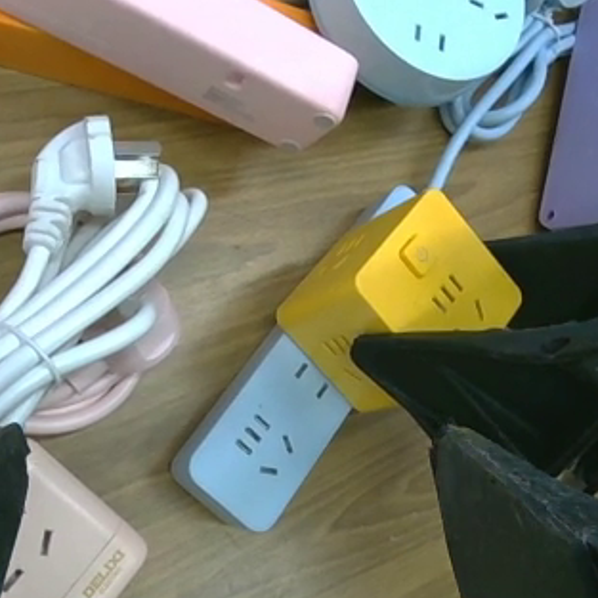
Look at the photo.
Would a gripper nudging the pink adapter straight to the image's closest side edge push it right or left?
left

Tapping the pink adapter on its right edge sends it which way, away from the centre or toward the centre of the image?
away from the centre

